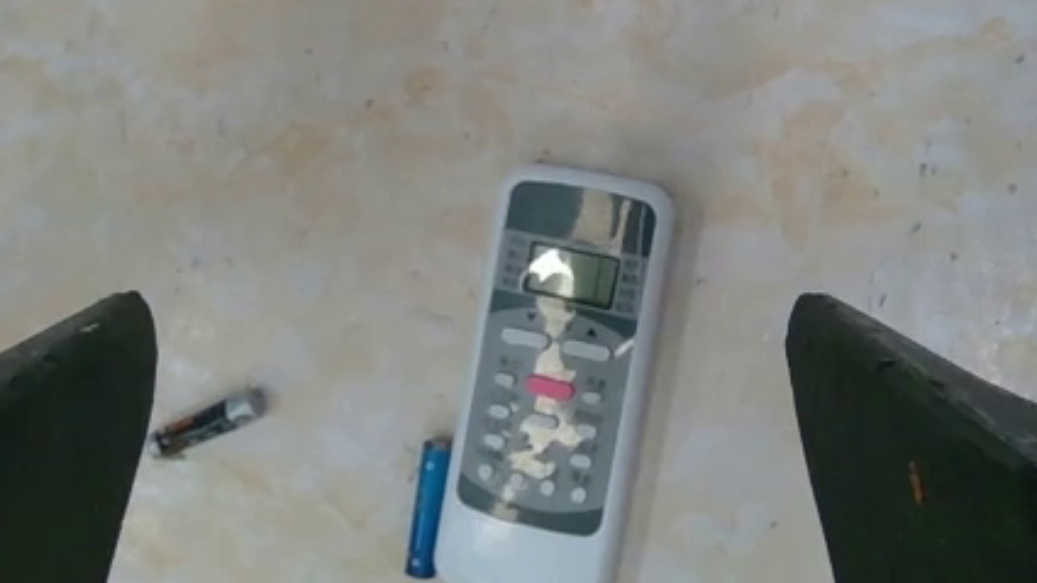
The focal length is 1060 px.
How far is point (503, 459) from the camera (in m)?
0.32
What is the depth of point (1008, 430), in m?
0.10
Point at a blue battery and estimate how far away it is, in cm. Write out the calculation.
Position in the image: (433, 506)
Edges: (419, 576), (437, 438)
Span in the image = √((437 - 419)² + (576 - 438)²) = 139 px
True span ≈ 4.4 cm
Distance = focal length × true span / span in the image = 1060 × 4.4 / 139 = 33.6 cm
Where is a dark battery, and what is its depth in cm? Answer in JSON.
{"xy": [206, 418], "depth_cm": 35.2}
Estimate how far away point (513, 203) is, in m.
0.32
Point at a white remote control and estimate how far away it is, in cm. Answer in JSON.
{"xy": [562, 386], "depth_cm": 31.6}
